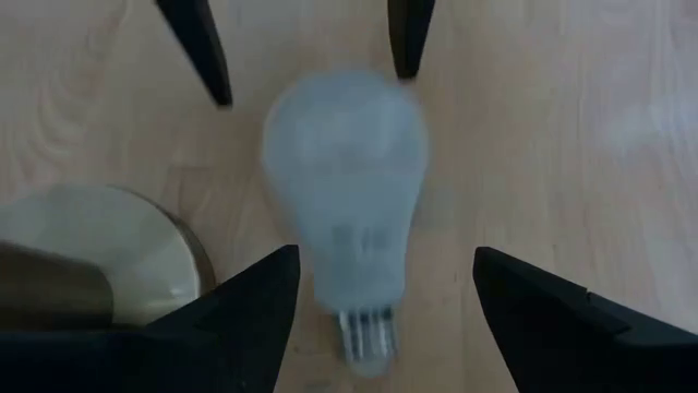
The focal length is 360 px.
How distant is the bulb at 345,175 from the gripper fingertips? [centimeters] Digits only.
2.8
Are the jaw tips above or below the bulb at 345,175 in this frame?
below
